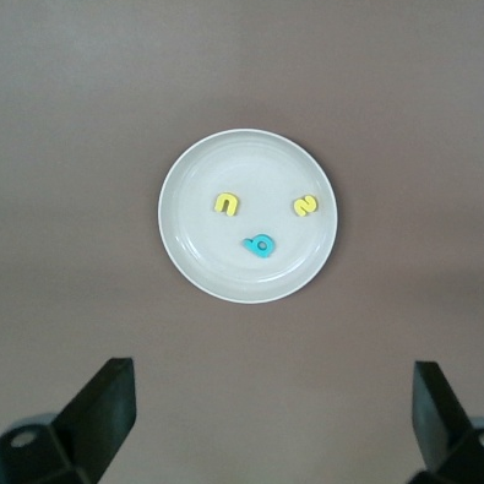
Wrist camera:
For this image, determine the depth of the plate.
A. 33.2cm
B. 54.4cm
B
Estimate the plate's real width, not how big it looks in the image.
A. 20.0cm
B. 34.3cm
A
